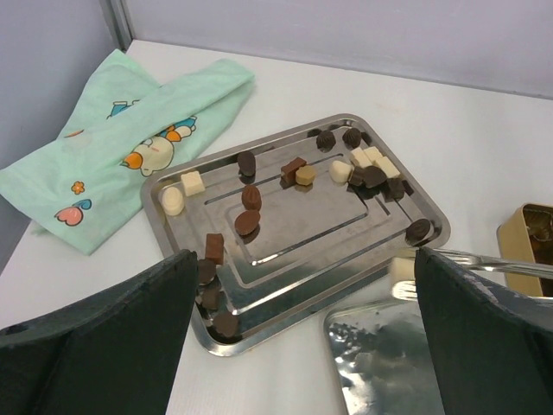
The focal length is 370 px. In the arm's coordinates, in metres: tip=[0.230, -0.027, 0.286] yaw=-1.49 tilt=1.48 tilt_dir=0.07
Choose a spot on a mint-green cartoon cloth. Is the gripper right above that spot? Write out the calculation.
Mint-green cartoon cloth: pixel (71, 185)
Where the gripper would land: (278, 381)
Error right in the picture ≈ -0.256 m
Error up in the picture ≈ 0.207 m
Picture right, in the arm's axes = (cos(yaw), sin(yaw)) = (cos(-1.49), sin(-1.49)) = (0.081, -0.997)
Picture up, in the arm's axes = (-sin(yaw), cos(yaw)) = (0.997, 0.081)
Move = error right × picture right + error up × picture up = -0.256 × (0.081, -0.997) + 0.207 × (0.997, 0.081) = (0.186, 0.272) m
New position = tip + move = (0.230, -0.027) + (0.186, 0.272) = (0.416, 0.245) m
Distance to move = √(0.186² + 0.272²) = 0.330 m
Lined up (within 0.02 m)? 0.330 ≥ 0.02, so no
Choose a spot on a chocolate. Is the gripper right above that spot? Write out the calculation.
Chocolate: pixel (249, 194)
Where the gripper would land: (278, 381)
Error right in the picture ≈ -0.046 m
Error up in the picture ≈ 0.218 m
Picture right, in the arm's axes = (cos(yaw), sin(yaw)) = (cos(-1.49), sin(-1.49)) = (0.081, -0.997)
Picture up, in the arm's axes = (-sin(yaw), cos(yaw)) = (0.997, 0.081)
Move = error right × picture right + error up × picture up = -0.046 × (0.081, -0.997) + 0.218 × (0.997, 0.081) = (0.214, 0.064) m
New position = tip + move = (0.230, -0.027) + (0.214, 0.064) = (0.444, 0.037) m
Distance to move = √(0.214² + 0.064²) = 0.223 m
Lined up (within 0.02 m)? 0.223 ≥ 0.02, so no
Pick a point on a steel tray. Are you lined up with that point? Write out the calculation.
Steel tray: pixel (318, 254)
Where the gripper would land: (278, 381)
Error right in the picture ≈ 0.044 m
Error up in the picture ≈ 0.145 m
Picture right, in the arm's axes = (cos(yaw), sin(yaw)) = (cos(-1.49), sin(-1.49)) = (0.081, -0.997)
Picture up, in the arm's axes = (-sin(yaw), cos(yaw)) = (0.997, 0.081)
Move = error right × picture right + error up × picture up = 0.044 × (0.081, -0.997) + 0.145 × (0.997, 0.081) = (0.148, -0.032) m
New position = tip + move = (0.230, -0.027) + (0.148, -0.032) = (0.378, -0.059) m
Distance to move = √(0.148² + (-0.032)²) = 0.151 m
Lined up (within 0.02 m)? 0.151 ≥ 0.02, so no
